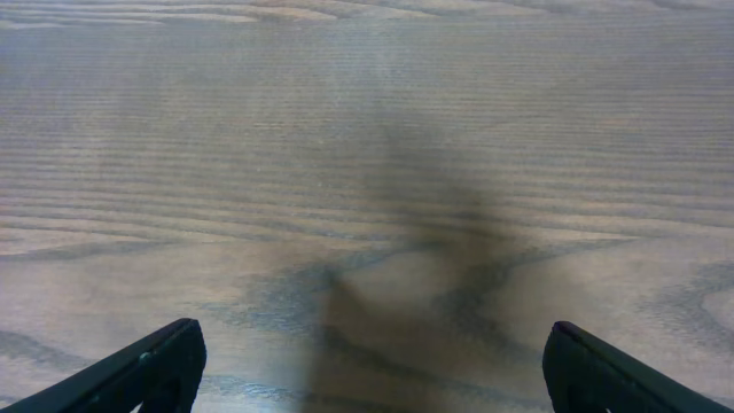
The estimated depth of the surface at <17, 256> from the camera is twenty-one centimetres.
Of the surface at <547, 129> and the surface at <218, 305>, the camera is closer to the surface at <218, 305>.
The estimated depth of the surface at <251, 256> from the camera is twenty-one centimetres.
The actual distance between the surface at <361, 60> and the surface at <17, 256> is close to twenty-four centimetres.
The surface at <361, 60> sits twenty-six centimetres from the camera.
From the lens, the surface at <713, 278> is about nineteen centimetres away.
